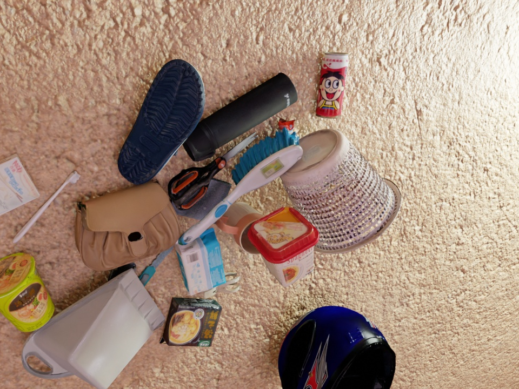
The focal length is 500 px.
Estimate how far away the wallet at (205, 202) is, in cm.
104.7
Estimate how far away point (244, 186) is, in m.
0.98
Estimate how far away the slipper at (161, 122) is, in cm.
91.9
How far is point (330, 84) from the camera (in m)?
1.02
